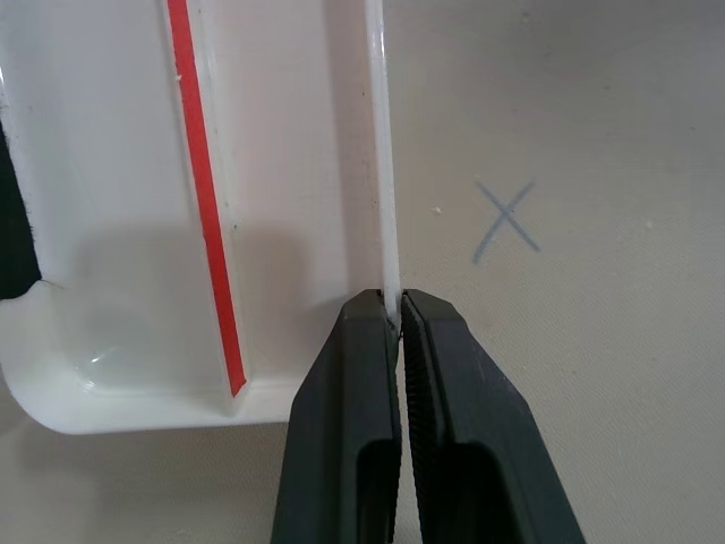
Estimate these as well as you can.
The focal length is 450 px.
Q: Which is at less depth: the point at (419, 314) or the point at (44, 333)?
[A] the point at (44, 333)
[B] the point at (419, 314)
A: B
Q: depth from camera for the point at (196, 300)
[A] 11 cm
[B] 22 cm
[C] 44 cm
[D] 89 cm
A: A
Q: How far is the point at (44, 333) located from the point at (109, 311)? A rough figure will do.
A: 2 cm
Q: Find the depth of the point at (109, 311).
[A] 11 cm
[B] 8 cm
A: A
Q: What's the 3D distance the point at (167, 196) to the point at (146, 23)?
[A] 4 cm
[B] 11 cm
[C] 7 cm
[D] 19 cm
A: A
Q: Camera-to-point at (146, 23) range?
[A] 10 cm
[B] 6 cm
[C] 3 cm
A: A
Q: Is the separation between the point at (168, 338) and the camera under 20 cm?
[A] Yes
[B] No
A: A
